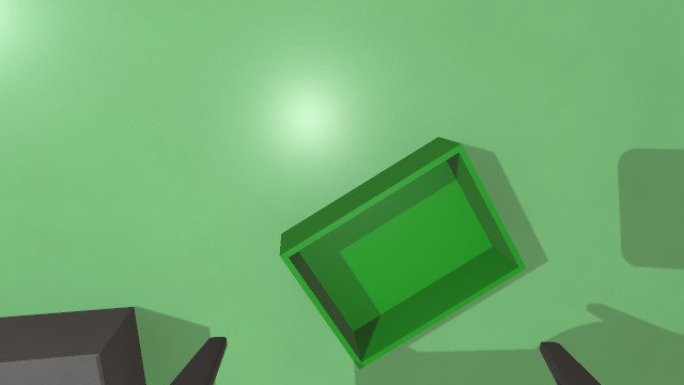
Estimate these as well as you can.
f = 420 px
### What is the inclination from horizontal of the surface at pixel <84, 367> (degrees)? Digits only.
0

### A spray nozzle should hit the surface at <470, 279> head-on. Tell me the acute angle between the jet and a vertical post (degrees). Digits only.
90

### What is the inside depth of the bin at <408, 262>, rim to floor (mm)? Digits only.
21

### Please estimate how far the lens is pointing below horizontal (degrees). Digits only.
75

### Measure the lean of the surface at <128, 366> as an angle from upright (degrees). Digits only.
0

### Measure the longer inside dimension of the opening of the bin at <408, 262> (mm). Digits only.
68

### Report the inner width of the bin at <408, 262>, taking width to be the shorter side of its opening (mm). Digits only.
50

